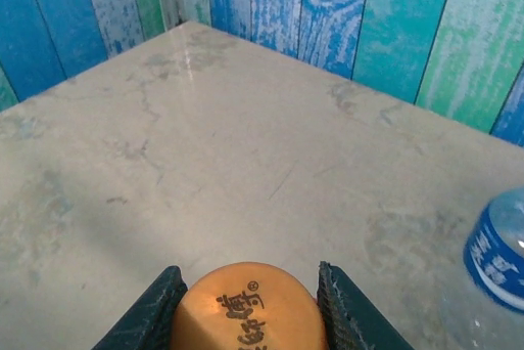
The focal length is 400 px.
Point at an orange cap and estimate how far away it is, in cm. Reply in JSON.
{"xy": [248, 338], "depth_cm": 7.1}
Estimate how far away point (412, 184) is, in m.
0.405
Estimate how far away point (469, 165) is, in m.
0.422
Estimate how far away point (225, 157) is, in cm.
45.0
